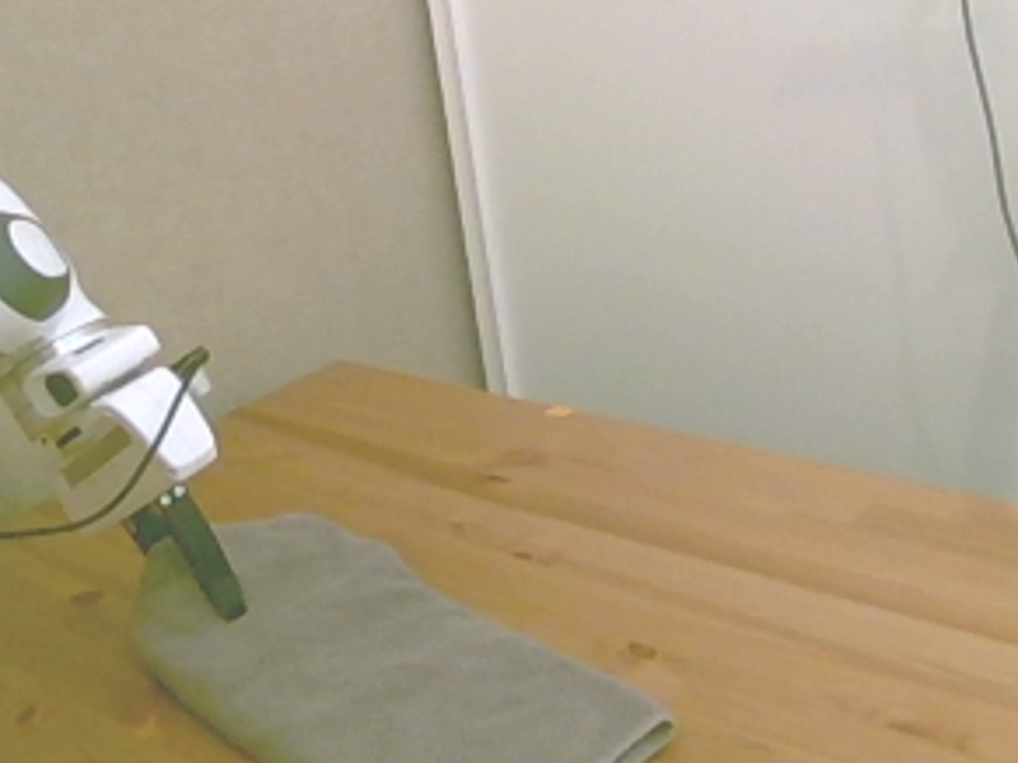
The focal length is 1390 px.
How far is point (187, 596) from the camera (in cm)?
97.2
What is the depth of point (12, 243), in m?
0.858
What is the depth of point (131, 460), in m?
0.914
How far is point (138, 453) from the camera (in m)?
0.903
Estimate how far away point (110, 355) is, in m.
0.899
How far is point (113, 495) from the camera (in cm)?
95.5
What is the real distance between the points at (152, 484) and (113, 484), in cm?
5.5
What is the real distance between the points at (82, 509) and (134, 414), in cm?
16.4
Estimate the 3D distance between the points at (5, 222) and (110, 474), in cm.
19.5
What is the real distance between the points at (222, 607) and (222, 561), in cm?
3.0
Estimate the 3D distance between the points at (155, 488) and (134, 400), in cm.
6.5
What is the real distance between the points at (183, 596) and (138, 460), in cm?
12.5
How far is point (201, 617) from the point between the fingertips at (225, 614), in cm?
2.1
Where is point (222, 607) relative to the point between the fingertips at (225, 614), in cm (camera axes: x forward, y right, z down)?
-2.6, 0.4, -1.2
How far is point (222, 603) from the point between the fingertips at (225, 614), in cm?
2.9
